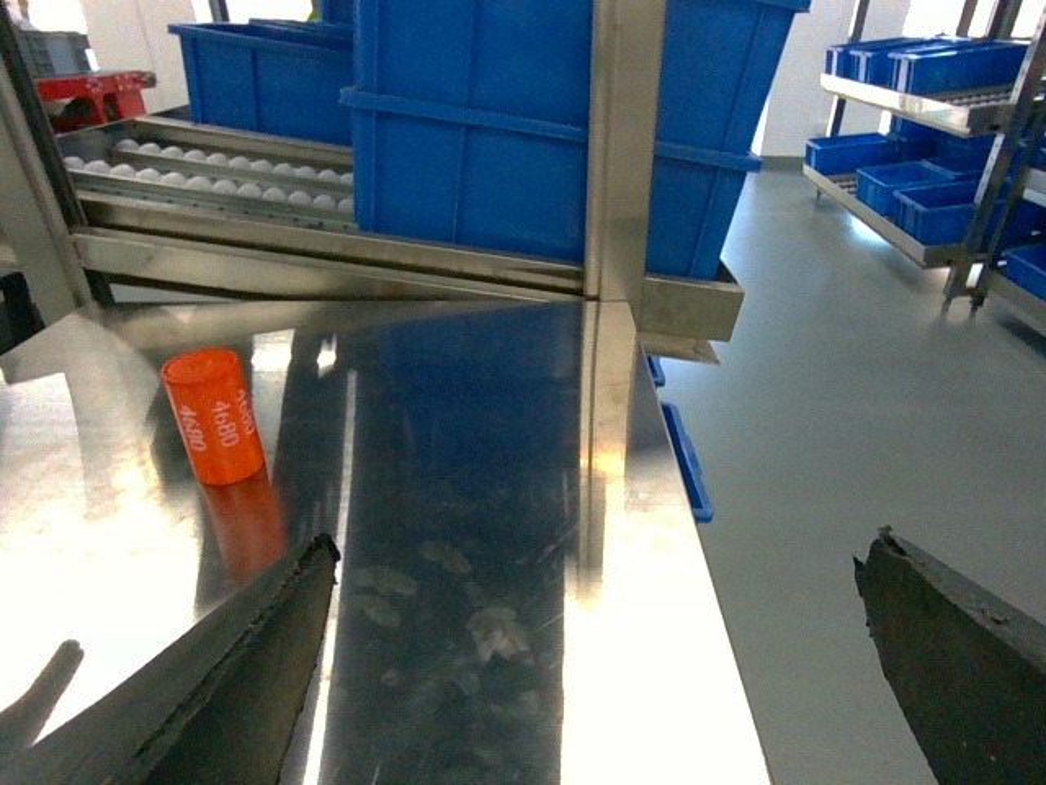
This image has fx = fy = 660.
the capacitor seen at (214,417) length estimate (cm): 9.4
